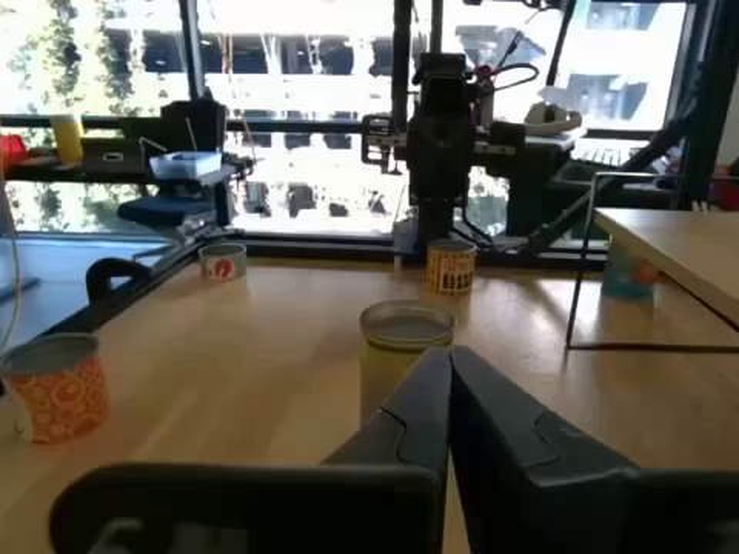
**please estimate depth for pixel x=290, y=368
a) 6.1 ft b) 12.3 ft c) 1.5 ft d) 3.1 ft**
c

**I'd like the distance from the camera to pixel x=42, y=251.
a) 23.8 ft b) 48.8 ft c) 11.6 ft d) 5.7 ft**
c

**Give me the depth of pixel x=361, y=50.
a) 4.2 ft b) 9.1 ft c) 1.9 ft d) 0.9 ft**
b

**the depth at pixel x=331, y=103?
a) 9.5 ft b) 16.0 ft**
a

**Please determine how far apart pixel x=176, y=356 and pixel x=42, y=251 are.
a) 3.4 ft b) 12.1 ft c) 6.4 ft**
b

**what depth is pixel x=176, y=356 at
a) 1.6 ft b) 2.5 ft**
a

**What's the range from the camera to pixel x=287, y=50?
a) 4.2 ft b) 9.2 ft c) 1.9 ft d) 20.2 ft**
b

